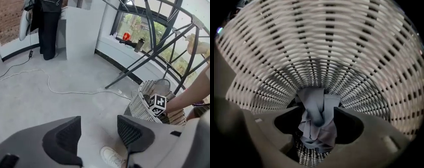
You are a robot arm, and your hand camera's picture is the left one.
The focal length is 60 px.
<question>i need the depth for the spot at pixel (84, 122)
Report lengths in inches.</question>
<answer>17.1 in</answer>
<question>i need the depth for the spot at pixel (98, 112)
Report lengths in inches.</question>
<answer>20.8 in</answer>
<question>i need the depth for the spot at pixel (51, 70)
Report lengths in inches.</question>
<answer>25.9 in</answer>
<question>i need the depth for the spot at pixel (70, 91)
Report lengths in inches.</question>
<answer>22.4 in</answer>
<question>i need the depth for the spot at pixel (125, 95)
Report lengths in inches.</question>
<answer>30.2 in</answer>
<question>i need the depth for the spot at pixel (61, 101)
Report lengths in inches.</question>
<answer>18.7 in</answer>
